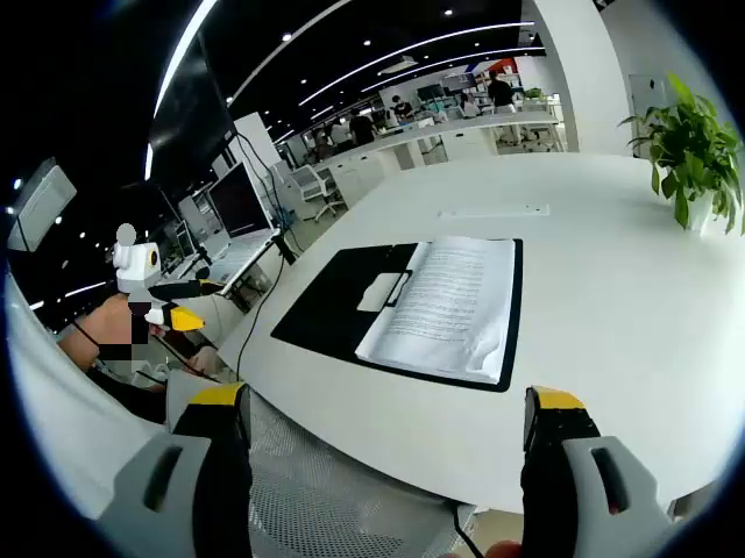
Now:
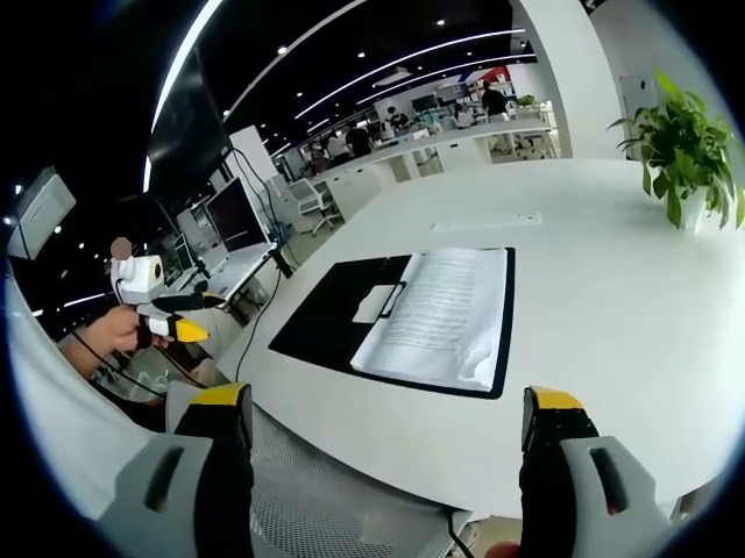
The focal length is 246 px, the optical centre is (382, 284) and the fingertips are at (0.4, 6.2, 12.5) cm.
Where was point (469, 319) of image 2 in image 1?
[477, 309]
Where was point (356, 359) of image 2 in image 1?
[361, 348]
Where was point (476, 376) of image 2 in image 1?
[484, 368]
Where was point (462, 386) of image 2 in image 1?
[469, 378]
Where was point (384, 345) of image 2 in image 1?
[390, 334]
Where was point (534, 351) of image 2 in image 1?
[541, 345]
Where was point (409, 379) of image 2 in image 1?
[415, 370]
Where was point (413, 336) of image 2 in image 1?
[420, 326]
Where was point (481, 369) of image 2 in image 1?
[489, 361]
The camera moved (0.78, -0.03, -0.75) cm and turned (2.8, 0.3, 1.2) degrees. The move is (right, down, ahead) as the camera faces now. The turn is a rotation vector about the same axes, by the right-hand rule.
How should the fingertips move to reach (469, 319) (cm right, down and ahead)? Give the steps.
Same point in image 1: (477, 309)
Lens distortion: small
Corrected for the turn = (477, 309) rotated by (-2.8, -0.3, -1.2) degrees = (477, 319)
Disparity in x = 477 − 469 = 8 px, too small to triangulate
Depth ≈ 35.1 cm
Right of the camera ≈ 13.1 cm
Down from the camera ≈ 5.2 cm
Offset = (right, down, depth) − fingertips = (13.1, 5.2, 35.1) − (0.4, 6.2, 12.5) = (12.7, -1.0, 22.6) cm
Between the fingers? no
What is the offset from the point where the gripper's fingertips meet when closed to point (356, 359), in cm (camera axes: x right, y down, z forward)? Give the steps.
Same point in image 1: (361, 348)
Lens distortion: small
Corrected for the turn = (361, 348) rotated by (-2.8, -0.3, -1.2) degrees = (361, 361)
Disparity in x = 361 − 356 = 5 px, too small to triangulate
Depth ≈ 38.0 cm
Right of the camera ≈ -4.1 cm
Down from the camera ≈ 12.1 cm
Offset = (right, down, depth) − fingertips = (-4.1, 12.1, 38.0) − (0.4, 6.2, 12.5) = (-4.5, 5.9, 25.5) cm
Between the fingers? no
